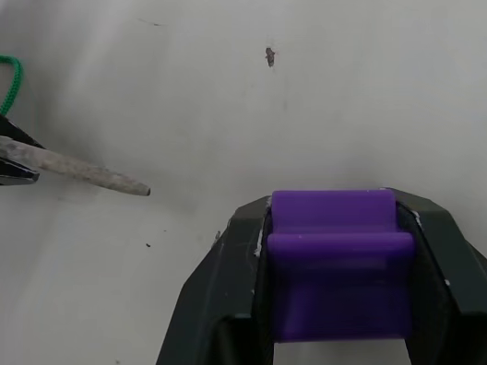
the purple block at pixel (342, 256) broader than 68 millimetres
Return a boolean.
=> false
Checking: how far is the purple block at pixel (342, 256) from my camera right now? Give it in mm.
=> 71 millimetres
